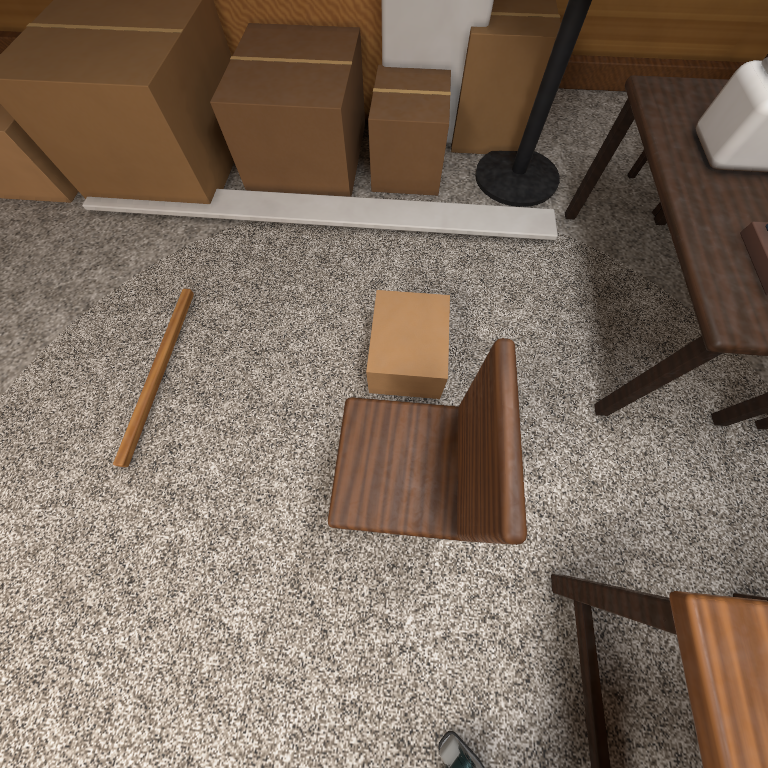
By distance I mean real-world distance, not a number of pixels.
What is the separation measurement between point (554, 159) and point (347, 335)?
200.8 centimetres

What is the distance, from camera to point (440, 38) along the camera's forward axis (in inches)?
78.83

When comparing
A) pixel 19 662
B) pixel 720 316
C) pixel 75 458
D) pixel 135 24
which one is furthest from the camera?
pixel 135 24

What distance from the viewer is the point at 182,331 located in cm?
192.6

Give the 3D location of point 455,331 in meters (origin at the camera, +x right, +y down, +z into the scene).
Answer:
(0.391, -0.287, 1.915)

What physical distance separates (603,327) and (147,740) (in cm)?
266.9

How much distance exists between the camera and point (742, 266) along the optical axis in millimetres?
1157

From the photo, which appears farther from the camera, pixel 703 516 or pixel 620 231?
pixel 620 231

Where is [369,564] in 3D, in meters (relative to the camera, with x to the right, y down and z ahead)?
(-0.061, 0.755, 1.465)

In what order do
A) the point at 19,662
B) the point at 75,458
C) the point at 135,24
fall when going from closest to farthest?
1. the point at 19,662
2. the point at 75,458
3. the point at 135,24

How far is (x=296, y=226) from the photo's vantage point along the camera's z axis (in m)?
2.234

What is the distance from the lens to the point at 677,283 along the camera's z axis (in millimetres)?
2035

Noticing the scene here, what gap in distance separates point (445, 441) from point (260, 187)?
6.905 feet

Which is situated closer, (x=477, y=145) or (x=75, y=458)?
(x=75, y=458)

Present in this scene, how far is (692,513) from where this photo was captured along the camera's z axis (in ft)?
5.040

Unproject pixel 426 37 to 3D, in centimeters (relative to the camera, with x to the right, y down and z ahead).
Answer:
(24.3, -198.3, 200.4)

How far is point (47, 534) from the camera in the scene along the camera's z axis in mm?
1519

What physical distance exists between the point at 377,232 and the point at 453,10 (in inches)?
46.62

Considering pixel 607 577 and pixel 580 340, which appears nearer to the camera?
pixel 607 577

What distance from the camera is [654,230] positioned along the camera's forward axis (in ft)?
7.218

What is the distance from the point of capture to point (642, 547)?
1484 millimetres

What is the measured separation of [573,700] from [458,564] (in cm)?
58.6

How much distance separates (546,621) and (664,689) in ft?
1.472
